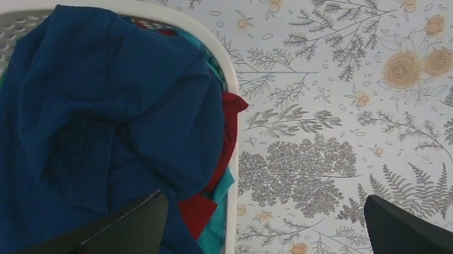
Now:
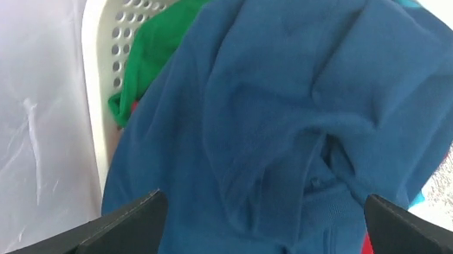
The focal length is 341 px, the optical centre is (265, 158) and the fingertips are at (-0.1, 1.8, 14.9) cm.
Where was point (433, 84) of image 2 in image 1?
[187, 83]
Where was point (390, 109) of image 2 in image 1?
[150, 99]
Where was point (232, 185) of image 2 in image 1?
[36, 157]
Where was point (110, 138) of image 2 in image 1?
out of view
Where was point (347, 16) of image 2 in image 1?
[116, 41]
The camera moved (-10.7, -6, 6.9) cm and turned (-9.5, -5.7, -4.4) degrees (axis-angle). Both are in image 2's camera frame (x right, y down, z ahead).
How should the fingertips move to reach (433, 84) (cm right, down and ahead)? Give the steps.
Same point in image 1: (187, 83)
Lens distortion: small
Corrected for the turn = (187, 83) rotated by (9.5, 5.7, 4.4) degrees = (227, 18)
Shift in x = 227 - 433 = -206 px
Pixels from centre = 227 - 265 = -38 px
Depth = (focal length * move right - pixels from centre * move ahead) / shift = (341 * (-10.7) - (-38) * 6.9) / (-206) = (-3648.7 - (-262.2)) / (-206) = -3386.5 / (-206) = 16.4 cm
Right of the camera = (x - centre x) * depth / focal length = (433 - 265) * 16.4 / 341 = 8.1 cm
Down from the camera = (y - centre y) * depth / focal length = (84 - 158) * 16.4 / 341 = -3.6 cm
From the fingertips = (right, down, depth) - fingertips = (8.1, -3.6, 16.4) - (-0.1, 1.8, 14.9) = (8.2, -5.4, 1.5) cm
If I closed now, would that point be between the fingertips? no
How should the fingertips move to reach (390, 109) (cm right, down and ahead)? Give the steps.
Same point in image 1: (150, 99)
Lens distortion: small
Corrected for the turn = (150, 99) rotated by (9.5, 5.7, 4.4) degrees = (190, 33)
Shift in x = 190 - 390 = -200 px
Pixels from centre = 190 - 265 = -75 px
Depth = (focal length * move right - pixels from centre * move ahead) / shift = (341 * (-10.7) - (-75) * 6.9) / (-200) = (-3648.7 - (-517.5)) / (-200) = -3131.2 / (-200) = 15.7 cm
Right of the camera = (x - centre x) * depth / focal length = (390 - 265) * 15.7 / 341 = 5.8 cm
Down from the camera = (y - centre y) * depth / focal length = (109 - 158) * 15.7 / 341 = -2.3 cm
From the fingertips = (right, down, depth) - fingertips = (5.8, -2.3, 15.7) - (-0.1, 1.8, 14.9) = (5.9, -4.1, 0.8) cm
If I closed now, would that point be between the fingertips? no
